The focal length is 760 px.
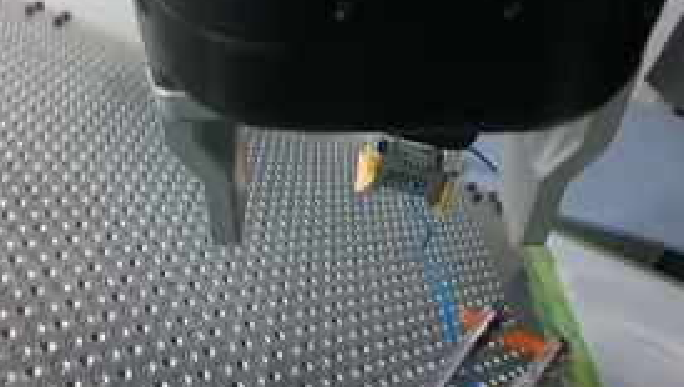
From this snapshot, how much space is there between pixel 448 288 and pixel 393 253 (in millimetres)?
55

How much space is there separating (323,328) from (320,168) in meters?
0.275

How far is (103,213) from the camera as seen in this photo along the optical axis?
508 millimetres

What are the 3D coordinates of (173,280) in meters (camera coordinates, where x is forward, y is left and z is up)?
(0.476, 0.106, -0.055)

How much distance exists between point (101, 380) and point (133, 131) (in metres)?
0.307

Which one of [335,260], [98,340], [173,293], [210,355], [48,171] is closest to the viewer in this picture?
[98,340]

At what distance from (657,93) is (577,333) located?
38.84 inches

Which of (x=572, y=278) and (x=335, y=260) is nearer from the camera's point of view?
(x=335, y=260)

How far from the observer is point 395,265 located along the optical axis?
0.635 metres

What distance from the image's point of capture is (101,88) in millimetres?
691

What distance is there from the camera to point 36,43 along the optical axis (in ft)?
2.370

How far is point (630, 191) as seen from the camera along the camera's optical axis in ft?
3.462

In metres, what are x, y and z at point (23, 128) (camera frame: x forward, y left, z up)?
(0.562, 0.238, 0.049)

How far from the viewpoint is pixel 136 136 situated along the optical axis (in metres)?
0.637

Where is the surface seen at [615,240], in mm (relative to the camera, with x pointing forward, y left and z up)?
(976, -347, -60)

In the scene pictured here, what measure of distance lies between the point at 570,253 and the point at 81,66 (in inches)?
22.03

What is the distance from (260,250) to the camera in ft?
1.826

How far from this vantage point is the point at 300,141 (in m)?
0.800

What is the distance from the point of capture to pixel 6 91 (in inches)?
23.84

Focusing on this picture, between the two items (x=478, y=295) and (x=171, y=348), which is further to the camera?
(x=478, y=295)

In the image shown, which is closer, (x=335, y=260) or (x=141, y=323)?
(x=141, y=323)

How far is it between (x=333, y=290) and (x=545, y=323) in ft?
0.710

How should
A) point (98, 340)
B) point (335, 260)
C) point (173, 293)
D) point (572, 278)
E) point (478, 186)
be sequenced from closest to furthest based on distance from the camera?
point (98, 340)
point (173, 293)
point (335, 260)
point (572, 278)
point (478, 186)
